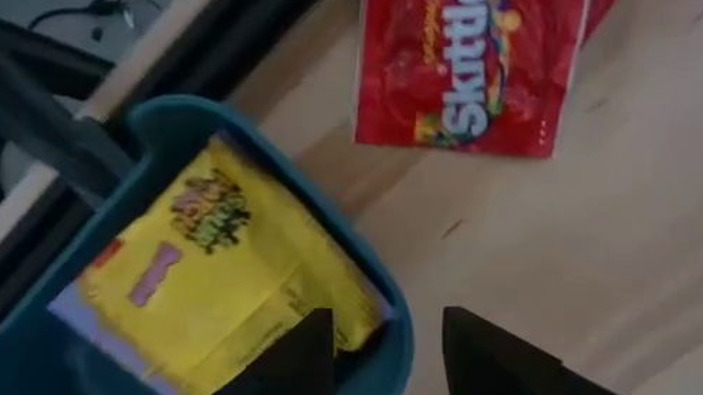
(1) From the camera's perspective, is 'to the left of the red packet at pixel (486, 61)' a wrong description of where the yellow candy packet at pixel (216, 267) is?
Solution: No
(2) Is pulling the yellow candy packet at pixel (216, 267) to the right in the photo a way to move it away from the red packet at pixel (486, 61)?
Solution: No
